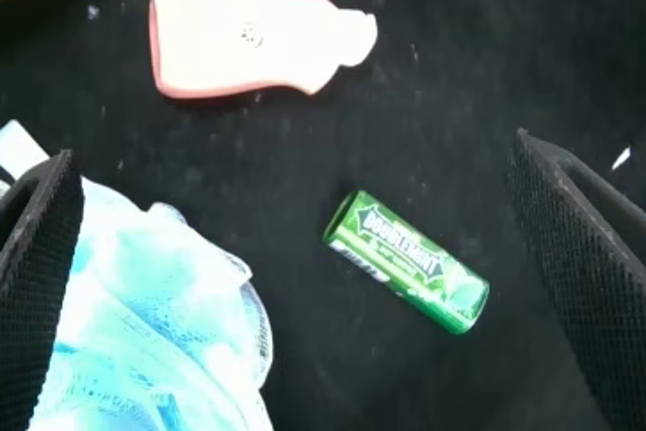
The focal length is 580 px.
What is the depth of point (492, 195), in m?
0.312
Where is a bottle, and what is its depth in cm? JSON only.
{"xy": [244, 40], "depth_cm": 26.7}
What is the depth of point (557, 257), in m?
0.102
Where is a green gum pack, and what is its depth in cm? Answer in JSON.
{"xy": [371, 235], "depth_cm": 26.9}
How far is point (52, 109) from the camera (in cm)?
26.1
